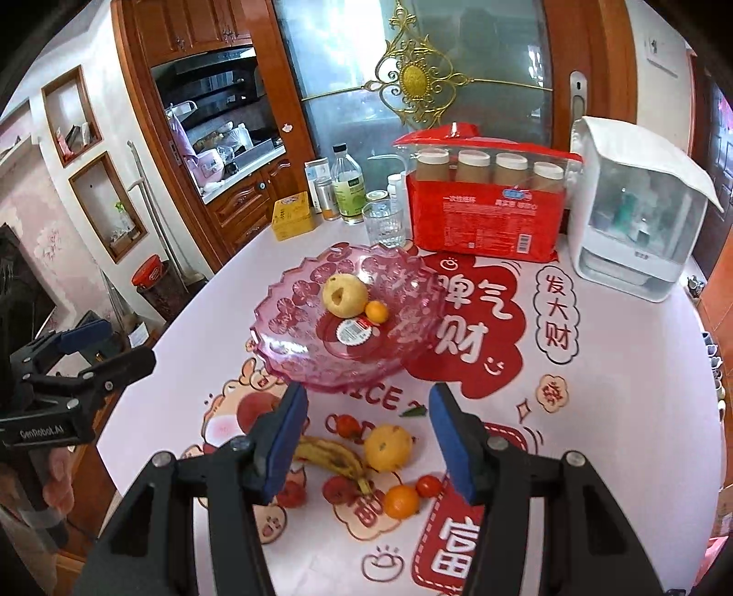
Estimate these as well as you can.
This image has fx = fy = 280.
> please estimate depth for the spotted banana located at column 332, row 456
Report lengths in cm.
I'd say 28.1 centimetres.
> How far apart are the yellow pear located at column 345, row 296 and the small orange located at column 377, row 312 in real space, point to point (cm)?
About 5.3 centimetres, straight-line.
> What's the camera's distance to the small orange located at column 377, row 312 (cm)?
Around 41.8 centimetres.
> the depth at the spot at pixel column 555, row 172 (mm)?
341 millimetres or so.
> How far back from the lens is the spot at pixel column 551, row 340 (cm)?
About 35.3 centimetres from the camera.
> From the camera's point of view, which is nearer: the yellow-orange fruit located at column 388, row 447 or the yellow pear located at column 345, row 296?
The yellow-orange fruit, I think.
